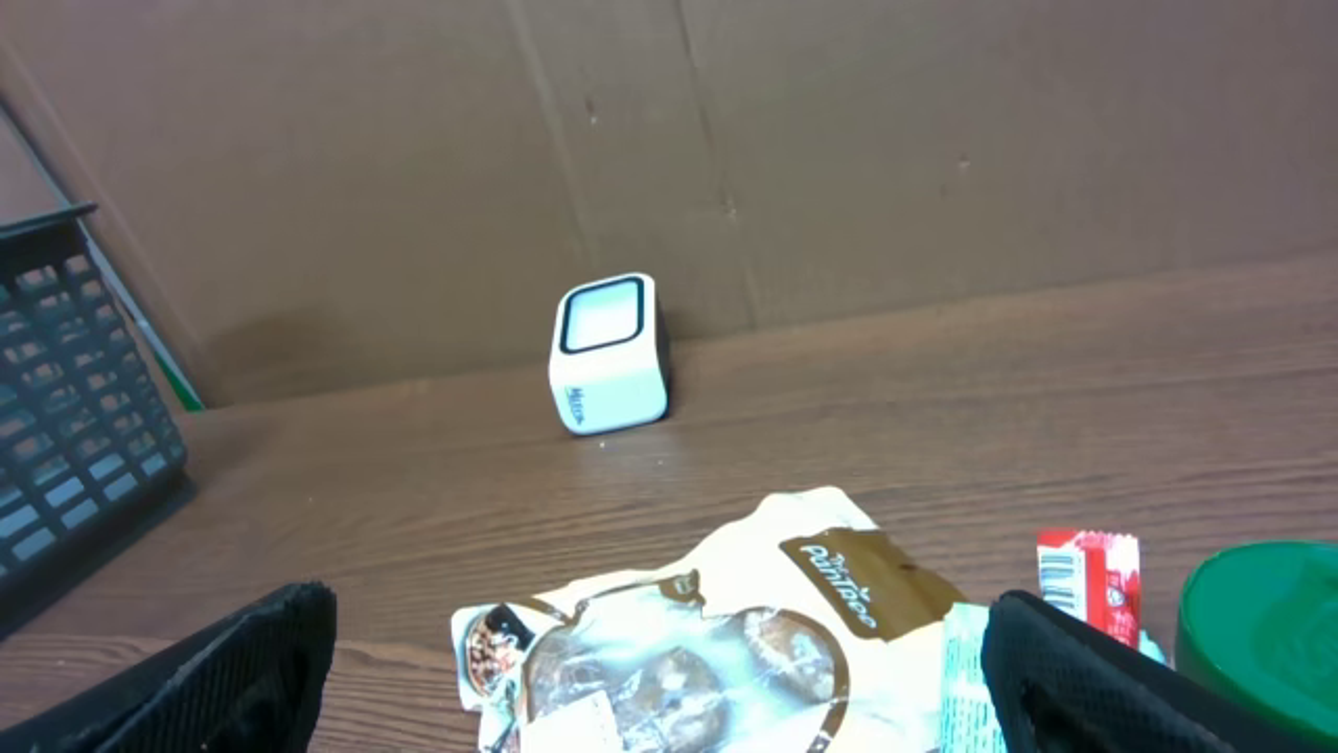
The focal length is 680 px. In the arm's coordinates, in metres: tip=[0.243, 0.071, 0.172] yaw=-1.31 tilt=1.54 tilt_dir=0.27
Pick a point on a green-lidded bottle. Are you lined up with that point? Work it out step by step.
Green-lidded bottle: at (1257, 641)
Spot straight below the gripper: below the picture
Offset right in the picture: about 0.126 m
Offset up in the picture: about 0.052 m
Picture right, in the arm's axes = (cos(yaw), sin(yaw)) = (cos(-1.31), sin(-1.31)) = (0.258, -0.966)
Picture up, in the arm's axes = (-sin(yaw), cos(yaw)) = (0.966, 0.258)
Move = offset right * picture right + offset up * picture up = 0.126 * (0.258, -0.966) + 0.052 * (0.966, 0.258) = (0.083, -0.108) m
Goal = tip + move = (0.243, 0.071) + (0.083, -0.108) = (0.326, -0.037) m
Distance to move = sqrt(0.083^2 + (-0.108)^2) = 0.136 m
Lined up (within 0.02 m)? 0.136 >= 0.02, so no
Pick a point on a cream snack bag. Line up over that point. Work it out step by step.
Cream snack bag: at (759, 647)
Spot straight below the gripper: below the picture
Offset right in the picture: about -0.005 m
Offset up in the picture: about 0.137 m
Picture right, in the arm's axes = (cos(yaw), sin(yaw)) = (cos(-1.31), sin(-1.31)) = (0.258, -0.966)
Picture up, in the arm's axes = (-sin(yaw), cos(yaw)) = (0.966, 0.258)
Move = offset right * picture right + offset up * picture up = -0.005 * (0.258, -0.966) + 0.137 * (0.966, 0.258) = (0.131, 0.040) m
Goal = tip + move = (0.243, 0.071) + (0.131, 0.040) = (0.374, 0.111) m
Distance to move = sqrt(0.131^2 + 0.040^2) = 0.137 m
Already lined up (within 0.02 m)? 0.137 >= 0.02, so no
